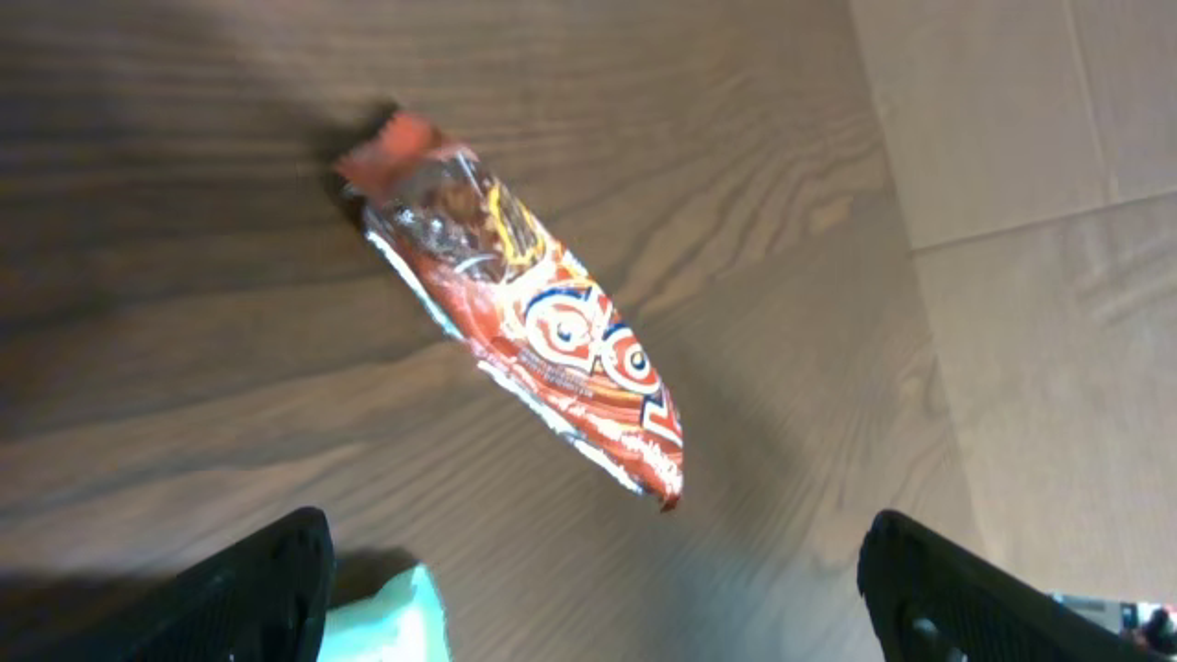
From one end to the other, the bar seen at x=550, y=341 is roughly 16.5 cm.
